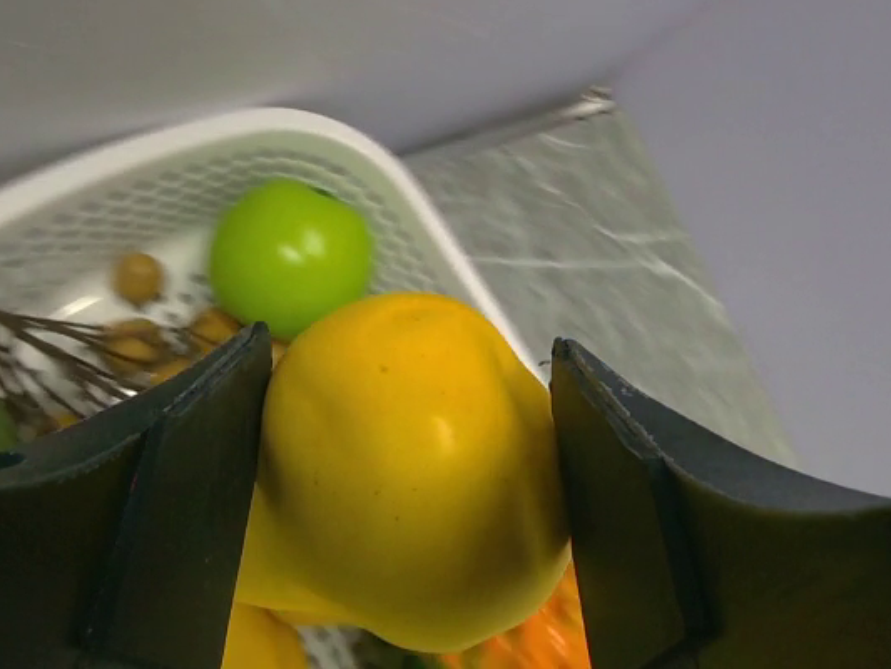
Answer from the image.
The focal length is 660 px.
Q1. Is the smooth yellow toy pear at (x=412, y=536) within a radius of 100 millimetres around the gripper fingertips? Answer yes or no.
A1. Yes.

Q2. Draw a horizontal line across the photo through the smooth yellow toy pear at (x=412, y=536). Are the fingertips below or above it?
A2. Above.

